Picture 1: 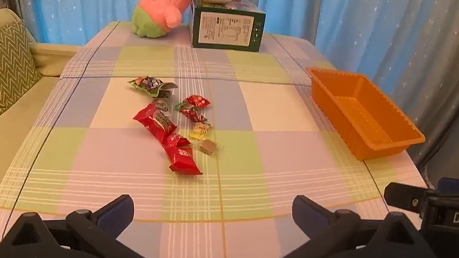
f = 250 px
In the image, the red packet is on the left.
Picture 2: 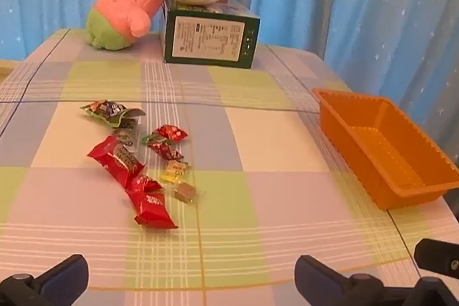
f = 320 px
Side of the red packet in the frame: left.
